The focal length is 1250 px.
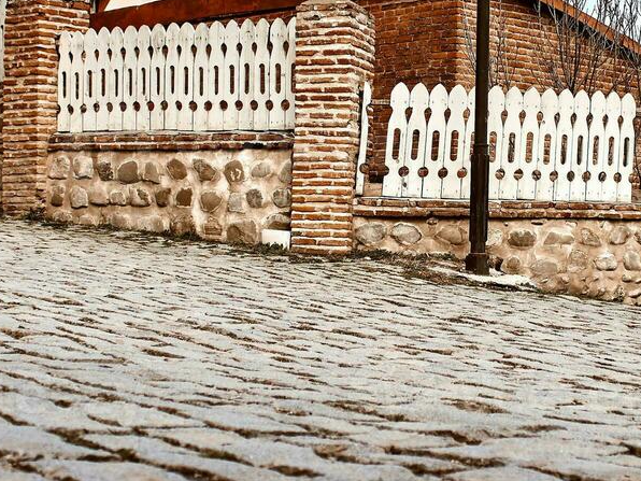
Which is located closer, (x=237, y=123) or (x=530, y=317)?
(x=530, y=317)

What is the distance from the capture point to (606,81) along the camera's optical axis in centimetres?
2017

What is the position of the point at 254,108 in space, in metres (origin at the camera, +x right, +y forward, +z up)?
(-0.61, 11.77, 1.24)

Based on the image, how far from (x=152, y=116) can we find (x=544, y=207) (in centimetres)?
402

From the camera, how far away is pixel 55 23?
13.7m

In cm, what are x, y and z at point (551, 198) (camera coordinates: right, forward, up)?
(215, 1149, 39)

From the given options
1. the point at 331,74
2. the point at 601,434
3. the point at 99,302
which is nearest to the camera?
the point at 601,434

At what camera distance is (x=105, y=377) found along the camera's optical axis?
5.07 m

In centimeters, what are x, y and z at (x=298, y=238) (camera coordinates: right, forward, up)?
(-19, 1132, 2)

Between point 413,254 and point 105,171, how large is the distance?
3.57 m

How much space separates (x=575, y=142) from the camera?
38.0 ft

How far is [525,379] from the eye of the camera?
5905 millimetres

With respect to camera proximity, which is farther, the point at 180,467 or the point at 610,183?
the point at 610,183

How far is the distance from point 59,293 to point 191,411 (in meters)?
4.08

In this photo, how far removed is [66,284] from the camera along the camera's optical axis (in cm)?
868

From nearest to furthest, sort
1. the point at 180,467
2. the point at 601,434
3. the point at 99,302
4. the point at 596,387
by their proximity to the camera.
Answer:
the point at 180,467, the point at 601,434, the point at 596,387, the point at 99,302

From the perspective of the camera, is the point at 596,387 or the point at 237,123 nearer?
the point at 596,387

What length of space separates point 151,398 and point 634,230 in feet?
26.9

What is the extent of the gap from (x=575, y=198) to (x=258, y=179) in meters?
2.98

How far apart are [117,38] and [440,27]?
5.55 metres

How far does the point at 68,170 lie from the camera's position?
13.5 meters

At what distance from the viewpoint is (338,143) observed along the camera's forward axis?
11155mm

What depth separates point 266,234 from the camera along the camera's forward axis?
11.6 metres
